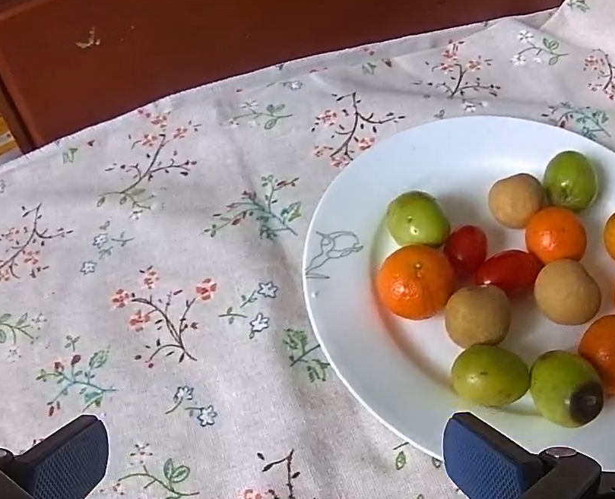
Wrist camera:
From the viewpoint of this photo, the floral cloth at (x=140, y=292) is 0.273 metres away.
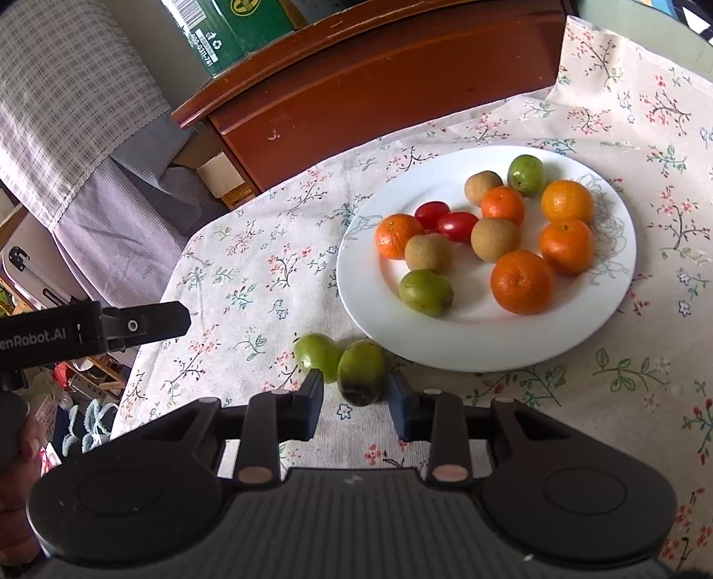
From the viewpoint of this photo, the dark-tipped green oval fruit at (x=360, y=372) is 0.144 metres away.
